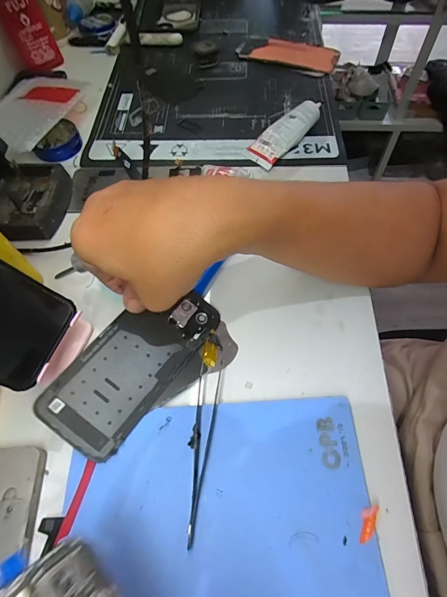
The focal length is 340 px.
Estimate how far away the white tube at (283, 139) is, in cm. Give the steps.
Edges: (254, 161), (319, 102)
Real size parallel to the image plane ≈ 11.3 cm
Size in pixels = √((319 - 254)² + (161 - 102)²) = 88 px
Distance = focal length · real size / size in pixels = 340 · 11.3 / 88 = 43.7 cm
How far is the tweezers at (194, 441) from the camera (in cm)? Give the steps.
Edges: (215, 331), (187, 551)
Real size parallel to the image plane ≈ 17.6 cm
Size in pixels = √((215 - 187)² + (551 - 331)²) = 222 px
Distance = focal length · real size / size in pixels = 340 · 17.6 / 222 = 27.0 cm
